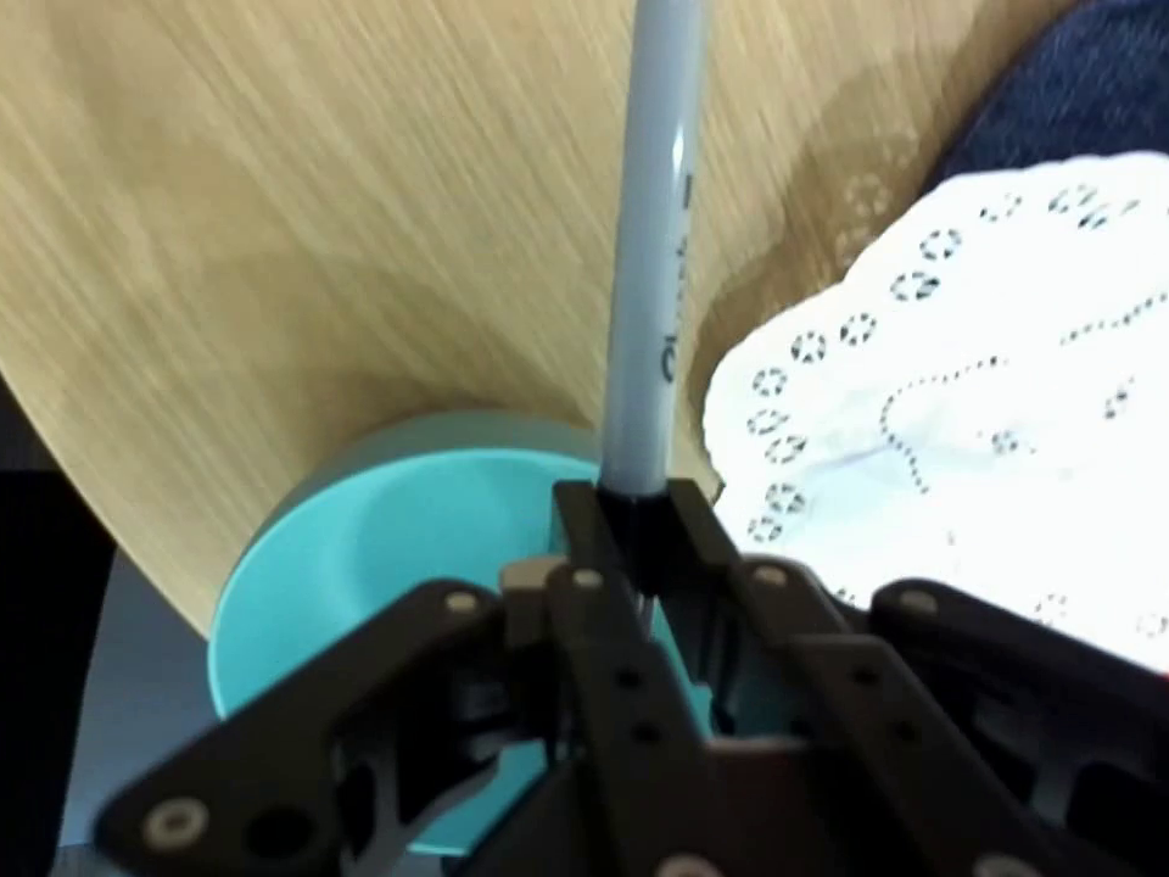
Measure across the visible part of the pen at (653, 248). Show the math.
Physical size ≈ 1.1 cm
Endpoints: (616, 245), (686, 251)
Size in pixels = √((686 - 616)² + (251 - 245)²) = 70 px
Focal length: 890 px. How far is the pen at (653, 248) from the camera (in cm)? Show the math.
Distance = focal length × physical size / size in pixels = 890 × 1.1 / 70 = 14.0 cm
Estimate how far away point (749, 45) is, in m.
0.24
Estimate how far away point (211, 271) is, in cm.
26.6
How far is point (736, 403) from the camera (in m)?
0.28
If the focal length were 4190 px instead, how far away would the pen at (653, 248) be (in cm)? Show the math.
Distance = focal length × physical size / size in pixels = 4190 × 1.1 / 70 = 65.8 cm
